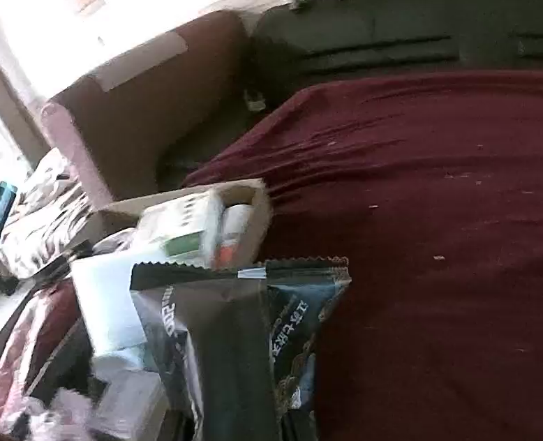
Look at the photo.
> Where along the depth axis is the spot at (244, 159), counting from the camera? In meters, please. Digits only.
0.547
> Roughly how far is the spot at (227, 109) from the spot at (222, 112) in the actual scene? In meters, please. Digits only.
0.043
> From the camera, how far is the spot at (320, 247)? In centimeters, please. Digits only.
34.1
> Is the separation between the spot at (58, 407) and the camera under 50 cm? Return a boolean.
true
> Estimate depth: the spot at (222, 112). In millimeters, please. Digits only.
1792
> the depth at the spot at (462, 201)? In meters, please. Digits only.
0.328
